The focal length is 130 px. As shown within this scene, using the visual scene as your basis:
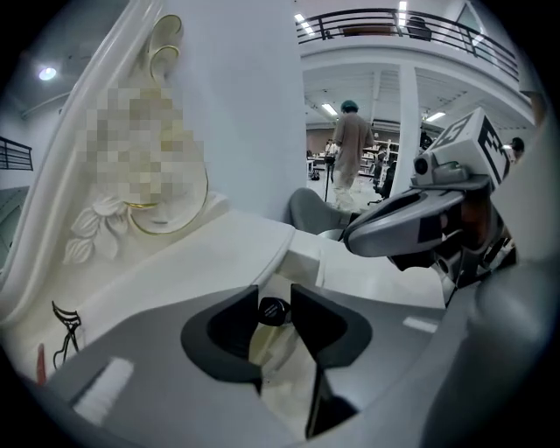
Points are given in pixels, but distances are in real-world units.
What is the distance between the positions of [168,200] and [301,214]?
416 mm

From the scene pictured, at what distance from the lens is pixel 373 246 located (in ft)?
0.29

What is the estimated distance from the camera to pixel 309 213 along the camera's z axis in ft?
1.79

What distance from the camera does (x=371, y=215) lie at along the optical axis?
4.34 inches

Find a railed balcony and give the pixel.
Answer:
(395, 21)

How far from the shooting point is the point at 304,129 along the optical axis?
484 millimetres

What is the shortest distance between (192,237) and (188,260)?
47 millimetres

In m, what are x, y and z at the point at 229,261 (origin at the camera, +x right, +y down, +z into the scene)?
(-0.051, 0.043, 0.133)

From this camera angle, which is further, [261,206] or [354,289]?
[261,206]

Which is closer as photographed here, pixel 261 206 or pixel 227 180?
pixel 227 180

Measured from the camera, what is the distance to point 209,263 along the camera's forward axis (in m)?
0.13

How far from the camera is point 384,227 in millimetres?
80

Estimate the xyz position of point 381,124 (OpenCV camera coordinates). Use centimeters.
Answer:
(314.0, -293.5, 282.7)

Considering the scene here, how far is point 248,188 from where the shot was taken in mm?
308

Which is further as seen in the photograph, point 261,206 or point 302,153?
point 302,153

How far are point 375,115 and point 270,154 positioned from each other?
4.76 m

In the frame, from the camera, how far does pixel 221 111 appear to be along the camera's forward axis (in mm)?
196

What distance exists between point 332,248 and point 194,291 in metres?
0.26
